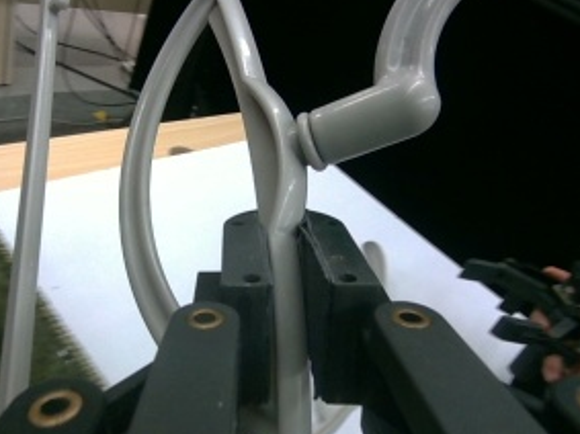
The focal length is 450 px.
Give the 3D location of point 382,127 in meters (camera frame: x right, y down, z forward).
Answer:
(0.021, -0.021, 0.108)

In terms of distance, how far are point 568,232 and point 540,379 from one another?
84.0 centimetres

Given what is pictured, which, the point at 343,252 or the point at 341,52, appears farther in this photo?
the point at 341,52

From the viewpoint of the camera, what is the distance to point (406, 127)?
0.107 meters

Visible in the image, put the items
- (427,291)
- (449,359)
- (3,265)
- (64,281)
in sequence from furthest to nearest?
(427,291) > (64,281) > (3,265) > (449,359)

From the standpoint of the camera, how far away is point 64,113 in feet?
5.304

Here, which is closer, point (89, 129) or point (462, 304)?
point (462, 304)

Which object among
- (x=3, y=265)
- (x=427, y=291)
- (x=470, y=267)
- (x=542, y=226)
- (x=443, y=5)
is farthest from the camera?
(x=542, y=226)

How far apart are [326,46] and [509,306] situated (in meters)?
0.982

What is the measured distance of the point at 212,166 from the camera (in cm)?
63.3

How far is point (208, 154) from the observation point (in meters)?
0.651

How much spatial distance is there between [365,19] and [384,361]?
1264 millimetres

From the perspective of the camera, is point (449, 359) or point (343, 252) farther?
point (343, 252)

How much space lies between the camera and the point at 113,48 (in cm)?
210.7

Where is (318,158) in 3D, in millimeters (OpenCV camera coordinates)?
(7, -15, 116)

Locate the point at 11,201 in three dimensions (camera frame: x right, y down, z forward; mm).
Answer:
(-285, -16, 427)

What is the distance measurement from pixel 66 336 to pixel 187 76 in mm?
1488

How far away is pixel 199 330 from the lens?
68 millimetres

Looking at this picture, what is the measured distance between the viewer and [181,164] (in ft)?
1.975

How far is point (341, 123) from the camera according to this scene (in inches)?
4.35

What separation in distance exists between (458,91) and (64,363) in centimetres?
117.6

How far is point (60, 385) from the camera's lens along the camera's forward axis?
2.29 inches

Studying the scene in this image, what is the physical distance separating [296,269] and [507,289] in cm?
44.8
